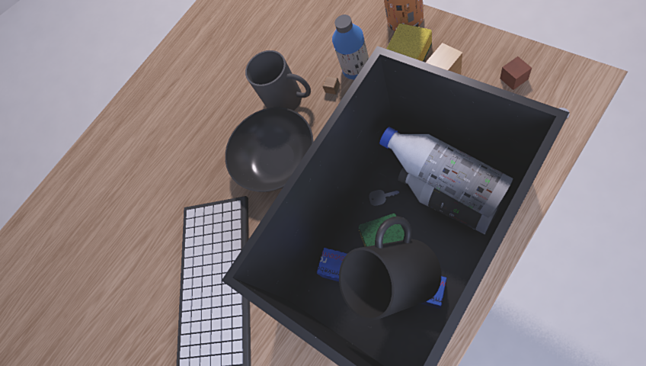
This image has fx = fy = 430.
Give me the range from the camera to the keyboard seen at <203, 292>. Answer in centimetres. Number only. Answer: 74.4
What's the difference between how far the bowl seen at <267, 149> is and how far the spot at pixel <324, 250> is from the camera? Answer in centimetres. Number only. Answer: 14.8
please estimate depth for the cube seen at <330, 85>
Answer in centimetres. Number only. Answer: 83.4
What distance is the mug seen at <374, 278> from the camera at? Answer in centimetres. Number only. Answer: 59.2
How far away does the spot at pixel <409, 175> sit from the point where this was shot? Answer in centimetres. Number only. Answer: 69.8
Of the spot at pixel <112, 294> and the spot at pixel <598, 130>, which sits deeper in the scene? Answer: spot at pixel <598, 130>
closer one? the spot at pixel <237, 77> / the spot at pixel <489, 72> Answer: spot at pixel <489, 72>
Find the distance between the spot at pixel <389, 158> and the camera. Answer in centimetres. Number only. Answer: 76.7
